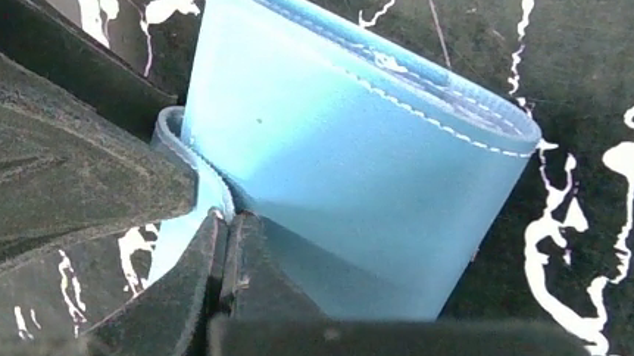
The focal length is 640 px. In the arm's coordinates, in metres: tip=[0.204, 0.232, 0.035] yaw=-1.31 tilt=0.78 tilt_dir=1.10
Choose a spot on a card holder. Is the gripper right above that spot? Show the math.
Card holder: pixel (342, 140)
Going straight down, the gripper lands at: (285, 194)
Offset right in the image ≈ 0.026 m
Offset up in the image ≈ 0.027 m
Image right, in the arm's axes = (cos(yaw), sin(yaw)) = (cos(-1.31), sin(-1.31)) = (0.258, -0.966)
Image up, in the arm's axes = (-sin(yaw), cos(yaw)) = (0.966, 0.258)
Move = offset right × image right + offset up × image up = 0.026 × (0.258, -0.966) + 0.027 × (0.966, 0.258) = (0.033, -0.018) m
New position = tip + move = (0.204, 0.232) + (0.033, -0.018) = (0.237, 0.214) m
Distance to move = √(0.033² + (-0.018)²) = 0.038 m
Lined up (within 0.02 m)? 0.038 ≥ 0.02, so no
